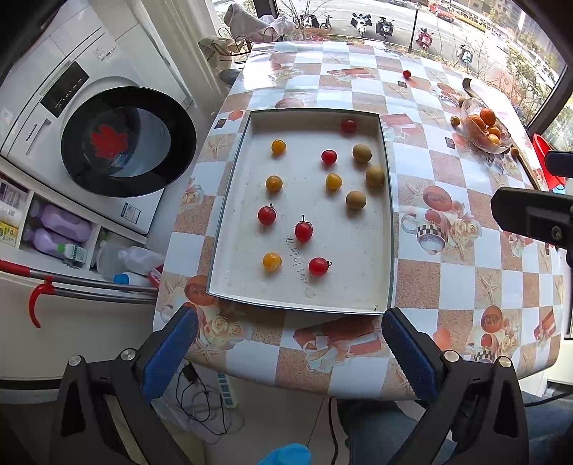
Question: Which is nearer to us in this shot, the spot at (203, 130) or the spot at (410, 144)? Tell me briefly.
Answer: The spot at (410, 144) is in front.

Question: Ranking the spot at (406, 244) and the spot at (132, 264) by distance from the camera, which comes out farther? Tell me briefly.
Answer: The farther one is the spot at (132, 264).

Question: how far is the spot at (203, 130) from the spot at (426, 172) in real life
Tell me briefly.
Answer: I get 1239mm.

